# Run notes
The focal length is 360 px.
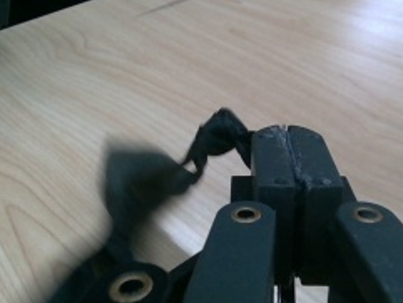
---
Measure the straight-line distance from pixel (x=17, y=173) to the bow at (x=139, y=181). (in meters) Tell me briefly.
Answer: Close to 0.071 m.
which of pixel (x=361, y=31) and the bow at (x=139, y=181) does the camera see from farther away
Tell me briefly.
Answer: Pixel (x=361, y=31) lies farther out.
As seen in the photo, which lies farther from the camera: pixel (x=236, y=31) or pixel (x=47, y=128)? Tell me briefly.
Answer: Pixel (x=236, y=31) is the more distant one.
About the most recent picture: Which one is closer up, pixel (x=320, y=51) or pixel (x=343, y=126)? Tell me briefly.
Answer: Going with pixel (x=343, y=126).
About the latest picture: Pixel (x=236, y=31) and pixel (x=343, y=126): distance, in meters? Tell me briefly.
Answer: It's about 0.152 m.
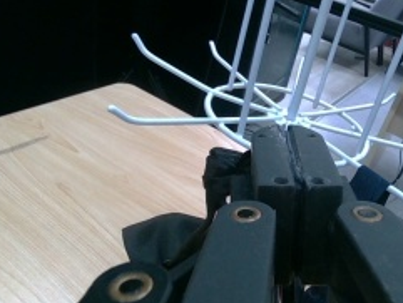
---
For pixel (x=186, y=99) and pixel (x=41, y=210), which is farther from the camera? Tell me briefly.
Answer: Pixel (x=186, y=99) is the more distant one.
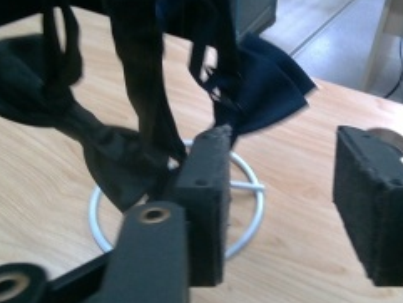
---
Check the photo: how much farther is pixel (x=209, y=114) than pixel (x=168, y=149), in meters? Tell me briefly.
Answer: by 0.204 m
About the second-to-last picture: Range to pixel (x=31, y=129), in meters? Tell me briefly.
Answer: The depth is 0.510 m.
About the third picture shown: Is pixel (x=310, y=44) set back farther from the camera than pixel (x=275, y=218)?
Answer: yes
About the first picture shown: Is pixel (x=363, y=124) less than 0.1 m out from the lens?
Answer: no
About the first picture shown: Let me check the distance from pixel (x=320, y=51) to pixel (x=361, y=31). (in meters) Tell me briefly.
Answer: 0.057 m
